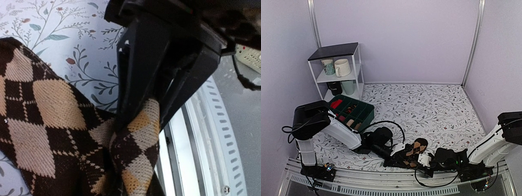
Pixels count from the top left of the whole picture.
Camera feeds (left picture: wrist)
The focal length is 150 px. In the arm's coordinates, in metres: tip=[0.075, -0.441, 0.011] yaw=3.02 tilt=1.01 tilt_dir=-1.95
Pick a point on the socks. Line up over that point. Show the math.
Socks: pixel (52, 120)
Going straight down, the gripper lands at: (136, 175)
Error right in the image: about -0.063 m
Error up in the image: about 0.033 m
Image right, in the arm's axes = (cos(yaw), sin(yaw)) = (cos(3.02), sin(3.02)) = (-0.993, 0.121)
Image up, in the arm's axes = (-sin(yaw), cos(yaw)) = (-0.121, -0.993)
Move = error right * image right + error up * image up = -0.063 * (-0.993, 0.121) + 0.033 * (-0.121, -0.993) = (0.059, -0.040) m
Target = tip + move = (0.075, -0.441) + (0.059, -0.040) = (0.134, -0.481) m
Length of the move = sqrt(0.059^2 + (-0.040)^2) = 0.071 m
Lined up before the move (within 0.02 m)? 0.071 >= 0.02, so no
